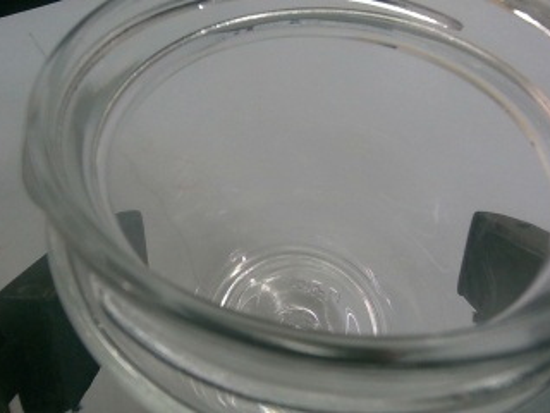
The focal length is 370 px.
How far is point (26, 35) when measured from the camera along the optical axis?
0.332 m

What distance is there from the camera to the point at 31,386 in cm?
6.0

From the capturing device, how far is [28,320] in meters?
0.059

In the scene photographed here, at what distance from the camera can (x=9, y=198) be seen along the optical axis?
218 mm

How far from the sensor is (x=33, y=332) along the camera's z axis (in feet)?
0.195

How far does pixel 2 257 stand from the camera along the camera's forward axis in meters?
0.193

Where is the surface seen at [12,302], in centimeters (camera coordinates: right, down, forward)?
(-4.2, 1.5, 5.8)

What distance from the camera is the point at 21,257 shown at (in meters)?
0.193

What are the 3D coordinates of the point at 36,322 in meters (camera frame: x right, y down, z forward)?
(-0.038, 0.019, 0.059)

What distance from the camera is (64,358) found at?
0.204 ft

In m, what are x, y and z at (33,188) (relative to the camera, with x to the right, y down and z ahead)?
(-0.145, -0.011, 0.220)

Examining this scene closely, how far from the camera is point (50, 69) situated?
0.272m
